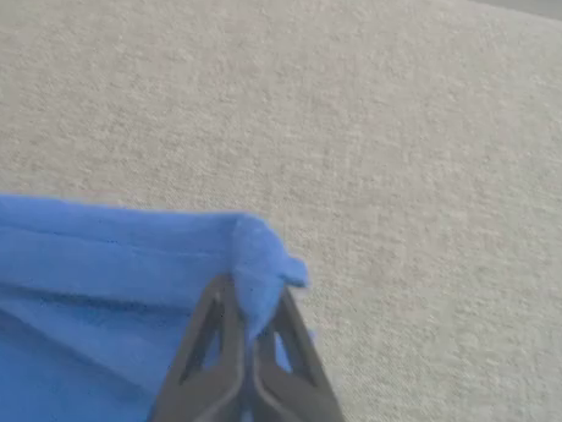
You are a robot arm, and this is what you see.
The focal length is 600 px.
Point (513, 163) lies at roughly 24.1cm from the camera.
The camera's distance to point (489, 310) comes out to 19.9cm.
The camera is separated from point (396, 125) by 24.0cm.
The depth gap between point (31, 341) and the farther point (113, 146) is 5.5cm.
Going straight from point (396, 125) to point (513, 163) covers 4.7cm.
Point (423, 22) is at a depth of 28.7cm.
